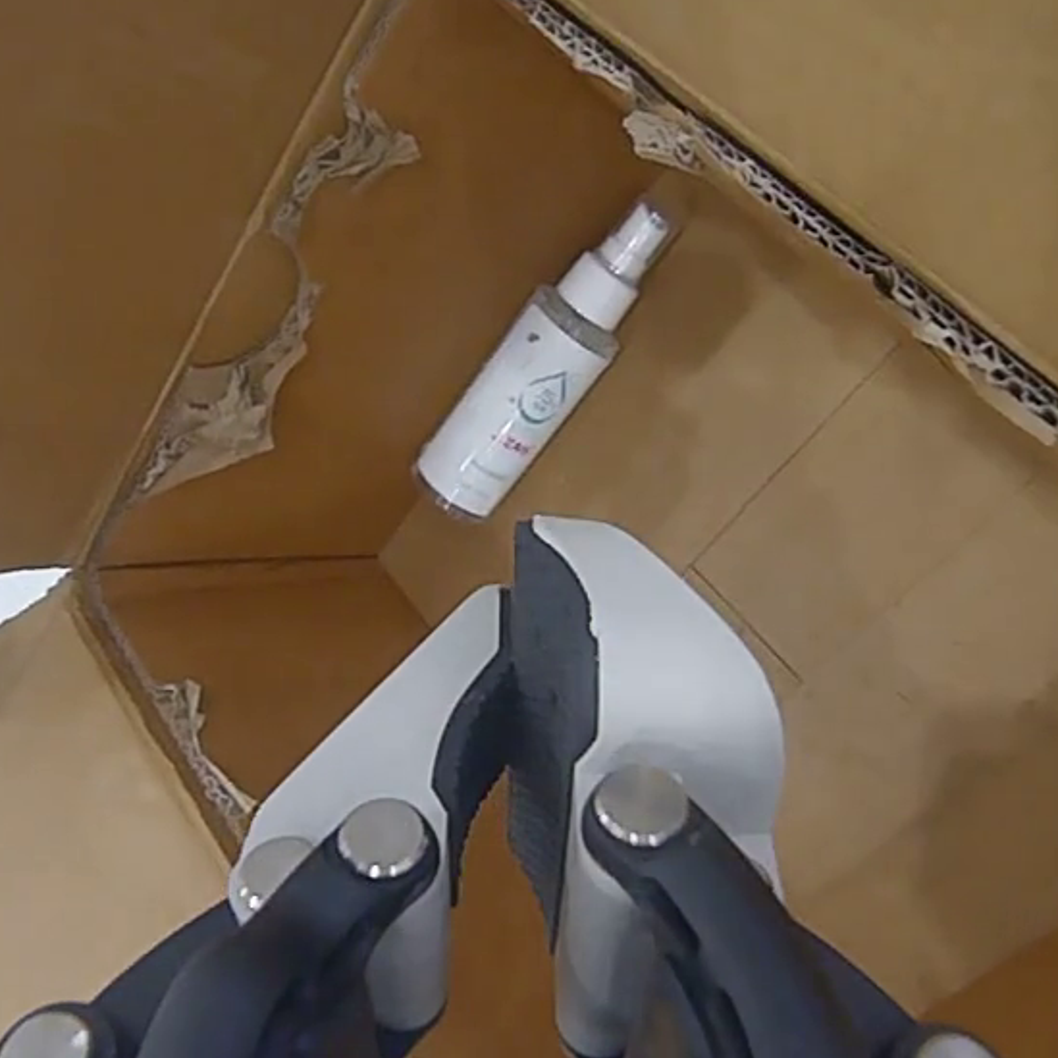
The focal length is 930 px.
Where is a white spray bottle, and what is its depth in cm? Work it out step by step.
Pixel: (563, 343)
Endpoints: (439, 502), (661, 213)
Size in the image = √((661 - 439)² + (502 - 213)²) = 364 px
Physical size ≈ 13.9 cm
Depth = focal length × physical size / size in the image = 930 × 13.9 / 364 = 35.5 cm
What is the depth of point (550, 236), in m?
0.34
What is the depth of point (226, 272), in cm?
26.3
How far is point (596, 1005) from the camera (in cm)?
9.3
